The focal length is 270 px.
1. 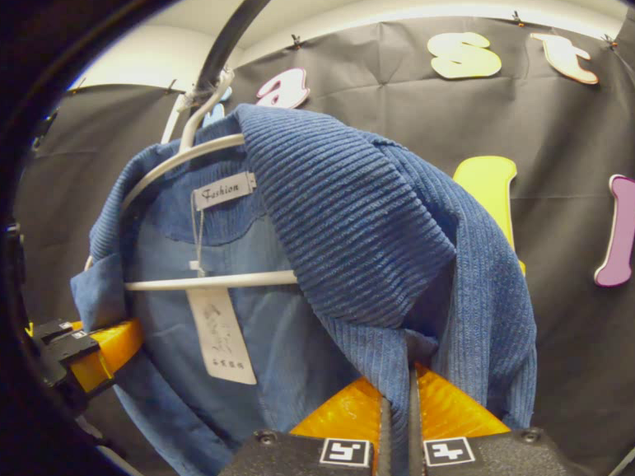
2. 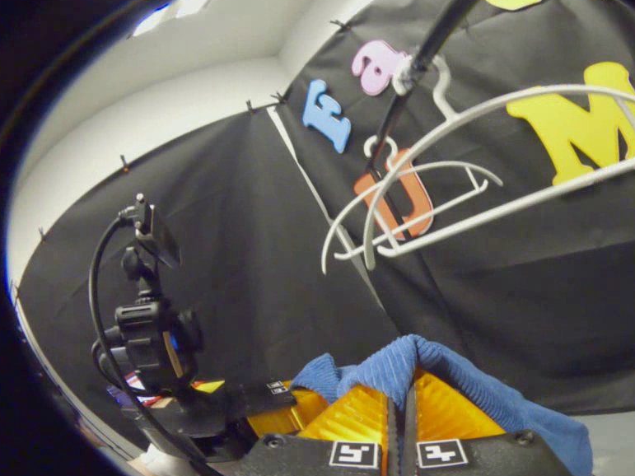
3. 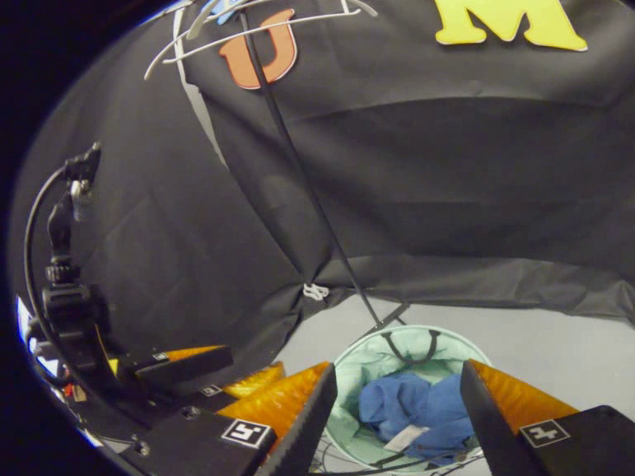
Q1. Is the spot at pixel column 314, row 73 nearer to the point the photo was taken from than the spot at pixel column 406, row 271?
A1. yes

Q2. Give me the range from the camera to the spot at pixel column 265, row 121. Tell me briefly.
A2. 603 millimeters from the camera.

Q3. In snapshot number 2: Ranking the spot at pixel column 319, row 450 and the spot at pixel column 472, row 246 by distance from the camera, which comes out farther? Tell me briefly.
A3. The spot at pixel column 472, row 246 is further.

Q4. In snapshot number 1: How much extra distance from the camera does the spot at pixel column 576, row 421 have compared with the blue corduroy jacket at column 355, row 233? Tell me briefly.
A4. Something like 166 millimeters.

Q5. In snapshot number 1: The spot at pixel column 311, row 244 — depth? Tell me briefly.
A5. 104 millimeters, roughly.

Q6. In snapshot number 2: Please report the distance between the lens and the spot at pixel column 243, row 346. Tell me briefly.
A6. Looks like 1020 millimeters.

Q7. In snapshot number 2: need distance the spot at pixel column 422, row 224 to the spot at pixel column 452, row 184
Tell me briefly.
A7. Best guess: 150 millimeters.

